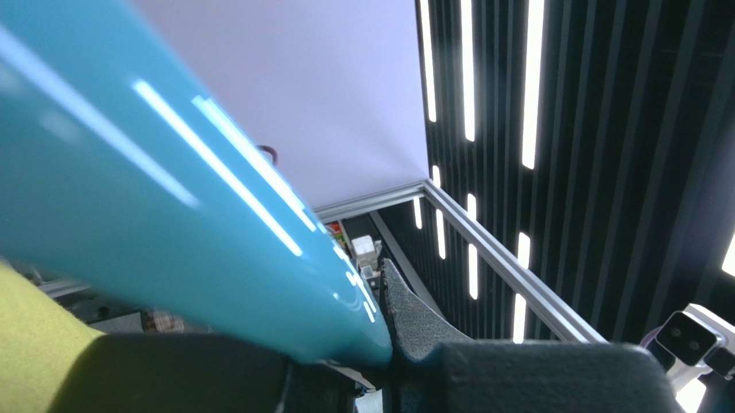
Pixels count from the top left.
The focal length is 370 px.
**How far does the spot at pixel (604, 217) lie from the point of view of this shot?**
199 cm

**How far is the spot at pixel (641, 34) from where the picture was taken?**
158 cm

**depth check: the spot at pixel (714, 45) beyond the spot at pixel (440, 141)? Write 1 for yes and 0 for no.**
0

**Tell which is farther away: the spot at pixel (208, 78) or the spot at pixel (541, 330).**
The spot at pixel (541, 330)

